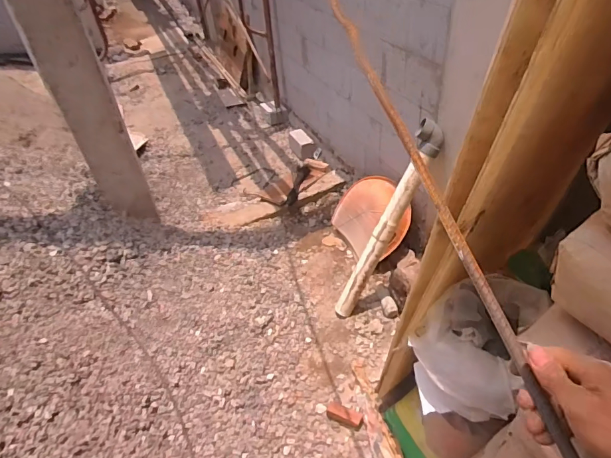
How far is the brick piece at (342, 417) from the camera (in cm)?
145.1
